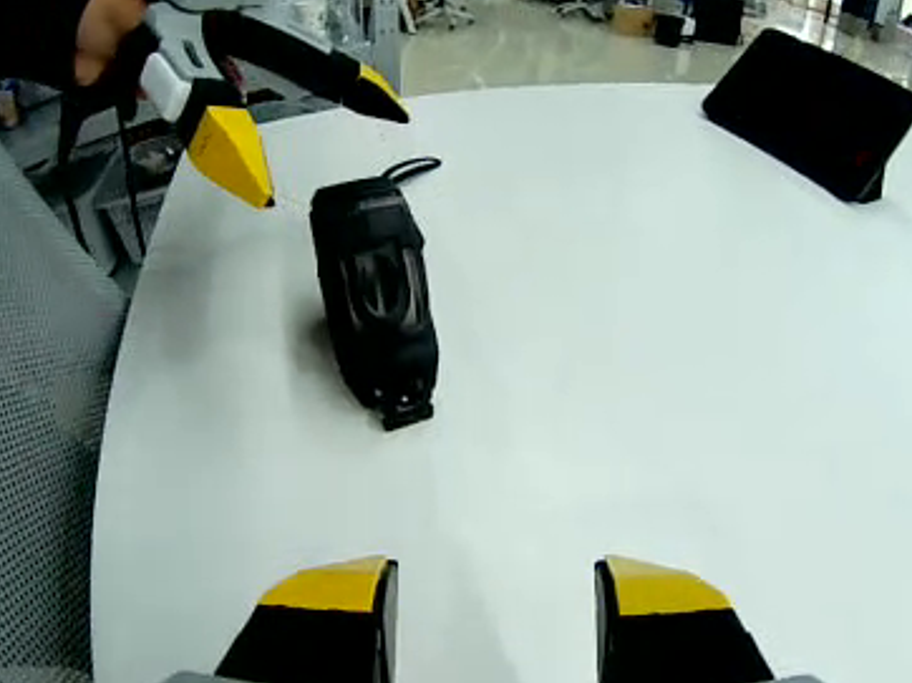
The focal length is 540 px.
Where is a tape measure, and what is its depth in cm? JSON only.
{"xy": [376, 298], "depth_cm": 21.9}
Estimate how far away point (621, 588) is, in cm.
9.3
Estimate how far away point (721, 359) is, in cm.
27.1
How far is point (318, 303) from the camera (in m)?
0.301
